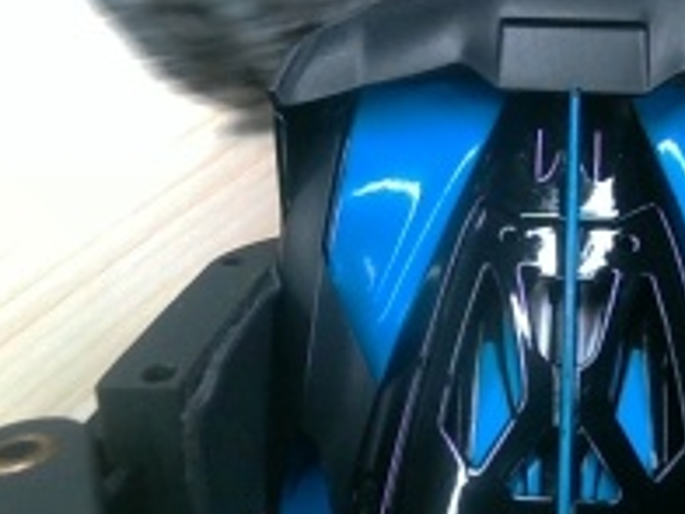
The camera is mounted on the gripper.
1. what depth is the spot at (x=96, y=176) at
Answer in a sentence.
The camera is 9.8 inches from the spot at (x=96, y=176).
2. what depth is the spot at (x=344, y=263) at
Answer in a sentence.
The camera is 3.2 inches from the spot at (x=344, y=263).
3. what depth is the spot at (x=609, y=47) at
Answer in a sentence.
The camera is 3.0 inches from the spot at (x=609, y=47).
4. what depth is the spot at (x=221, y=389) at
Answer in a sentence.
The camera is 2.9 inches from the spot at (x=221, y=389).
